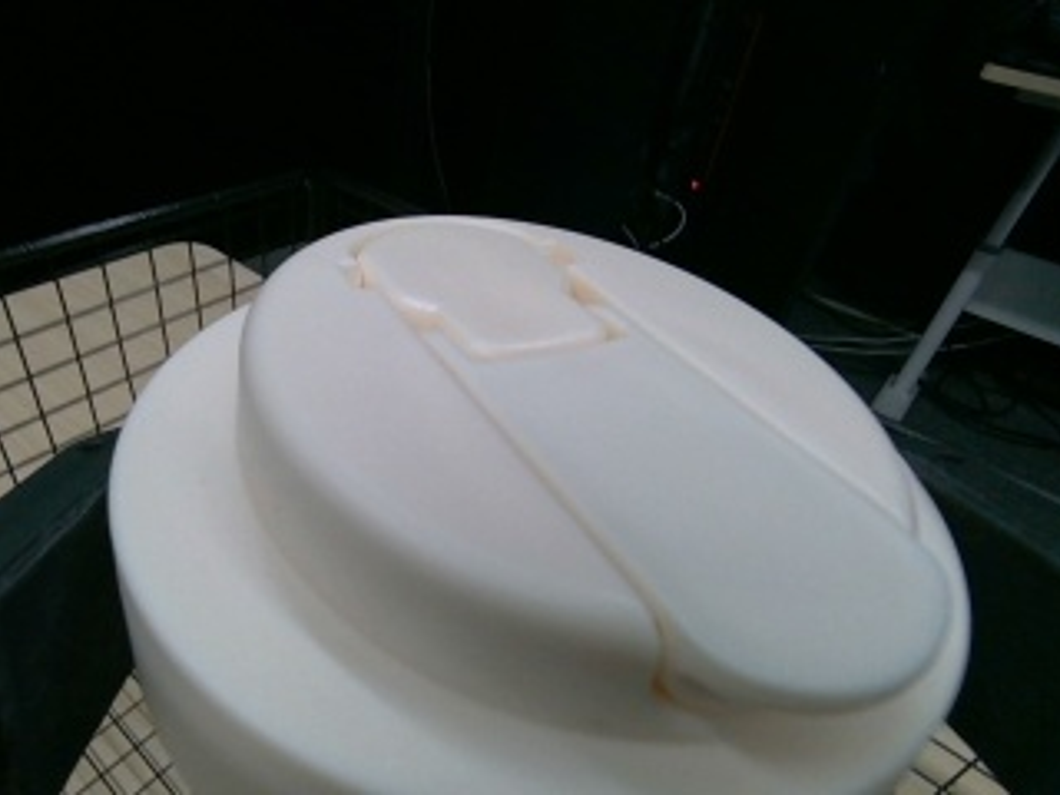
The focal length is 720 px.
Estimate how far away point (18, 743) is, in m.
0.063
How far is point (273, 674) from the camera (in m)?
0.056
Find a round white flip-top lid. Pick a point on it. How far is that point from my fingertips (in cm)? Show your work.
Where the fingertips would meet: pixel (486, 439), depth ≈ 11.2 cm
Round white flip-top lid: pixel (564, 508), depth ≈ 6.0 cm
Ahead = object depth - fingertip depth = 6.0 - 11.2 = -5.2 cm
Right of the fingertips ≈ 0.2 cm
Down from the fingertips ≈ 0.3 cm
Straight-line distance = √(ahead² + right² + down²) = √((-5.2)² + 0.2² + 0.3²) = 5.2 cm
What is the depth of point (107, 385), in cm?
38.3
